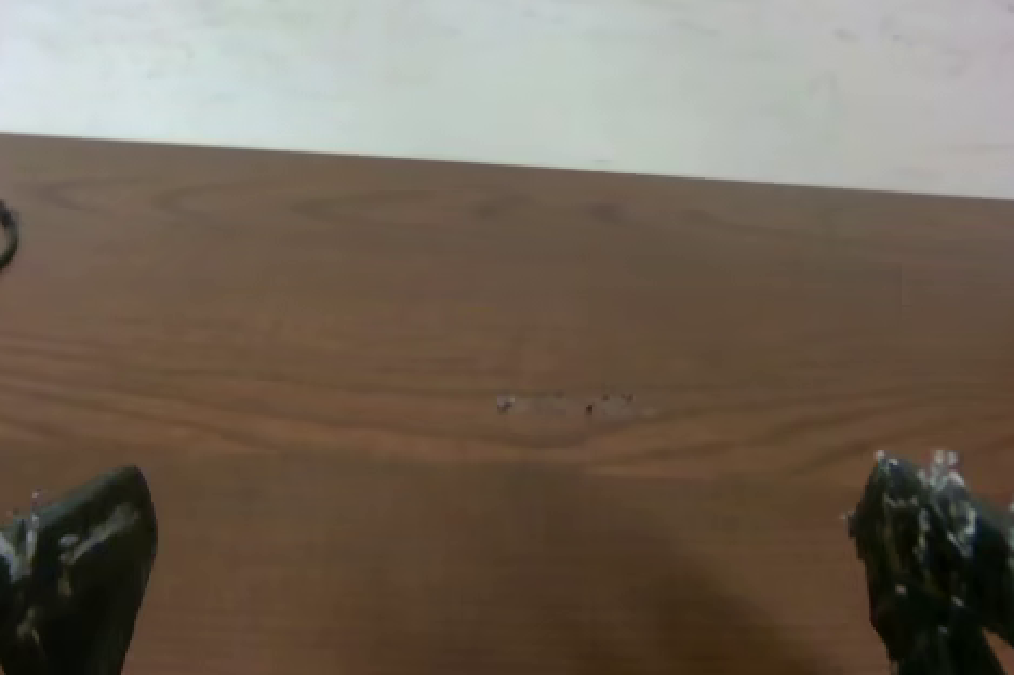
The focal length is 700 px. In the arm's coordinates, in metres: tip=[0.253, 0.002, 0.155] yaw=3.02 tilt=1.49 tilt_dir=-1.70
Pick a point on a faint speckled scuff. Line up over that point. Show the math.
Faint speckled scuff: at (561, 405)
Where the gripper would land: below the picture
Error right in the picture ≈ 0.042 m
Error up in the picture ≈ 0.218 m
Picture right, in the arm's axes = (cos(yaw), sin(yaw)) = (cos(3.02), sin(3.02)) = (-0.993, 0.121)
Picture up, in the arm's axes = (-sin(yaw), cos(yaw)) = (-0.121, -0.993)
Move = error right × picture right + error up × picture up = 0.042 × (-0.993, 0.121) + 0.218 × (-0.121, -0.993) = (-0.068, -0.211) m
New position = tip + move = (0.253, 0.002) + (-0.068, -0.211) = (0.185, -0.209) m
Length of the move = √((-0.068)² + (-0.211)²) = 0.222 m
Lined up before moving (within 0.02 m)? 0.222 ≥ 0.02, so no
